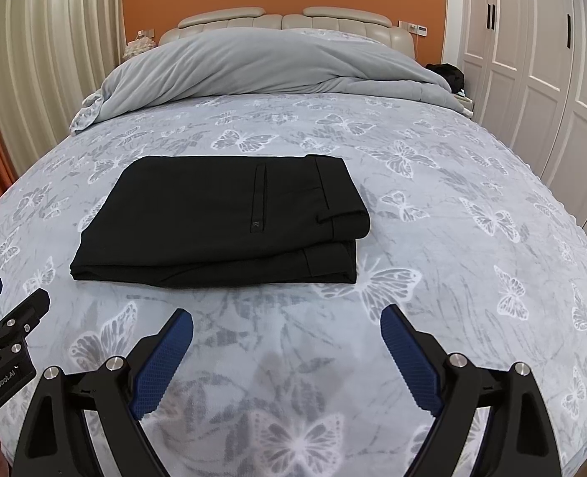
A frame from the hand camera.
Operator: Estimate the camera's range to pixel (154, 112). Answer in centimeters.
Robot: Seen from the camera, pixel (154, 112) lies at a depth of 73.8 cm.
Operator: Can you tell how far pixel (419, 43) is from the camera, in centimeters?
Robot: The distance between the lens and pixel (419, 43) is 141.7 cm.
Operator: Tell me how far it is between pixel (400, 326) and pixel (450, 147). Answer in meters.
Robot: Straight-line distance, pixel (400, 326) to pixel (450, 147): 0.604 m.
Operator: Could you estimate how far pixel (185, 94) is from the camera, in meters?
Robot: The z-distance from the camera to pixel (185, 94) is 0.791 m.
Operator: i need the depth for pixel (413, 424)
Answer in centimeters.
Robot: Pixel (413, 424) sits 14.2 cm from the camera.
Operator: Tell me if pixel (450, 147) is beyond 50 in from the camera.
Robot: no
